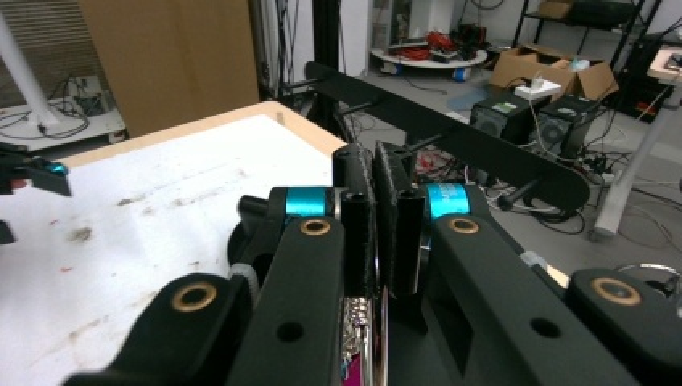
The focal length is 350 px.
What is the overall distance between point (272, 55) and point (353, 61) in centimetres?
66.1

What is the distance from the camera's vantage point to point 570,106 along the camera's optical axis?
149.4 cm

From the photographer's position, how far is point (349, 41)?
7.741 feet

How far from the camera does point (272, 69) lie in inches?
79.90

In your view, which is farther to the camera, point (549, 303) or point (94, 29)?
point (94, 29)

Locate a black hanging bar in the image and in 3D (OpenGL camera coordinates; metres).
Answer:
(470, 143), at (0.083, 0.031, -0.223)

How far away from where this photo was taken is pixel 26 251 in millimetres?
392

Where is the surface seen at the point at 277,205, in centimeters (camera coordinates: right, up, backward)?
(-1.6, -0.3, -9.1)

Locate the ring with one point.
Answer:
(380, 341)

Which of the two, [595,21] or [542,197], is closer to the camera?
[542,197]

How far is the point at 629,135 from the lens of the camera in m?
1.976

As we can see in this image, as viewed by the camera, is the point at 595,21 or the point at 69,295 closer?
the point at 69,295

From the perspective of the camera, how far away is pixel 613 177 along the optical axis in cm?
161.1

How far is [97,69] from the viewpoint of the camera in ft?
7.151

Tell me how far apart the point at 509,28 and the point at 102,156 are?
123.85 inches

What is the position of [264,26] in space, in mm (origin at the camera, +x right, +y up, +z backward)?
(-425, 926, -1942)

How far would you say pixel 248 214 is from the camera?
1.039 feet

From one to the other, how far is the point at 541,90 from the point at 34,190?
1709 millimetres

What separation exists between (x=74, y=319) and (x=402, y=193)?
0.375m
